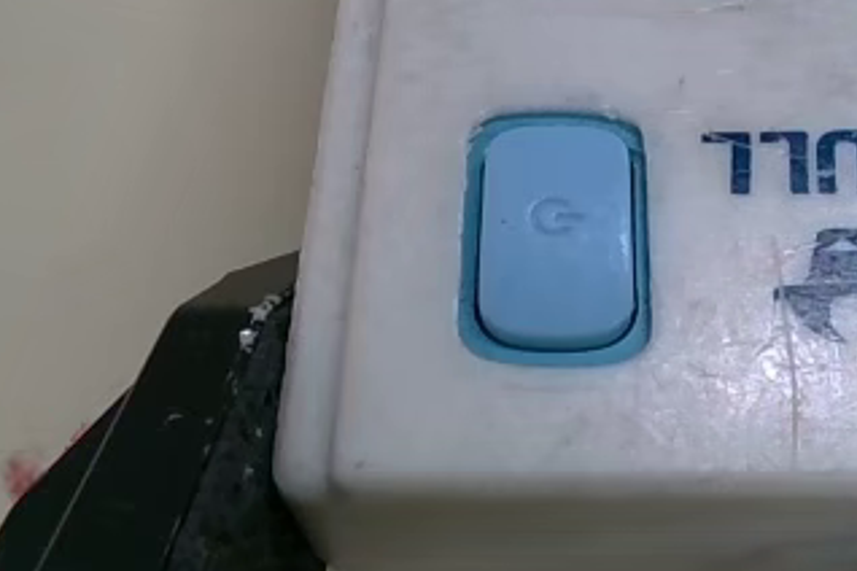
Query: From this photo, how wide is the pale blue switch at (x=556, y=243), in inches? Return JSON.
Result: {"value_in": 0.4}
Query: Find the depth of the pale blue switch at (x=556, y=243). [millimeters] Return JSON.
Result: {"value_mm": 75}
